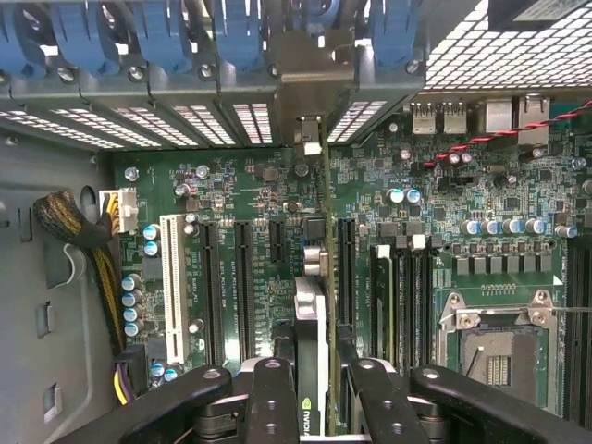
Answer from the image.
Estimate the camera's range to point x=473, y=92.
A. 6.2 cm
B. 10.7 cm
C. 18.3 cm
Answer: C
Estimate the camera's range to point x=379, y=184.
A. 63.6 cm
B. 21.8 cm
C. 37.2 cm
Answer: B
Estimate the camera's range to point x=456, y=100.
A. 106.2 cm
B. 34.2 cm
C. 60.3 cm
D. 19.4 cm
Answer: D
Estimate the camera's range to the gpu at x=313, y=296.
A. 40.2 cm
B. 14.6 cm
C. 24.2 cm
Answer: B
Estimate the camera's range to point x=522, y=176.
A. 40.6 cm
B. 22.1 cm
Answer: B
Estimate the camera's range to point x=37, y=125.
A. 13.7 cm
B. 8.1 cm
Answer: A
